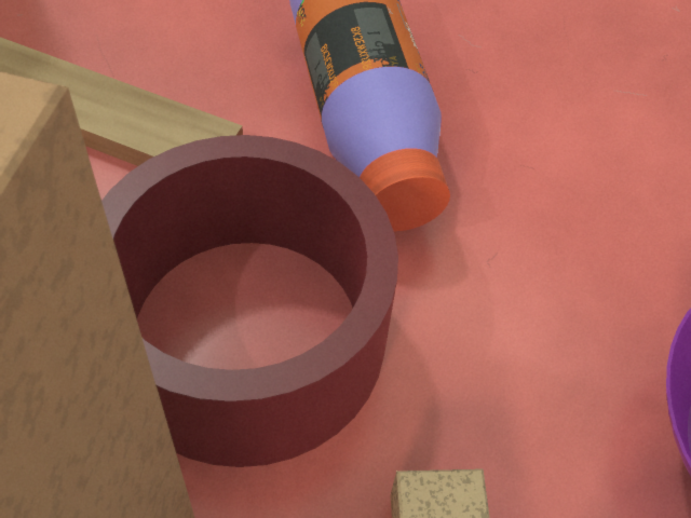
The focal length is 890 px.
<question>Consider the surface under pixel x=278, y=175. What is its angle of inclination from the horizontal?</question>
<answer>90 deg</answer>
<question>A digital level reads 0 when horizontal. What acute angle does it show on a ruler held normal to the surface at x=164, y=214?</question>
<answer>0 deg</answer>
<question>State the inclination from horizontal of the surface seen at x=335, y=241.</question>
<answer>90 deg</answer>
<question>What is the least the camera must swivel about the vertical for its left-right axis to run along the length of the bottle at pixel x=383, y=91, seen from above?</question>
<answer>78 deg</answer>
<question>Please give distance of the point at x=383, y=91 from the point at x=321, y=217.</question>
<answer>5 centimeters</answer>
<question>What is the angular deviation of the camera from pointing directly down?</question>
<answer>34 deg</answer>
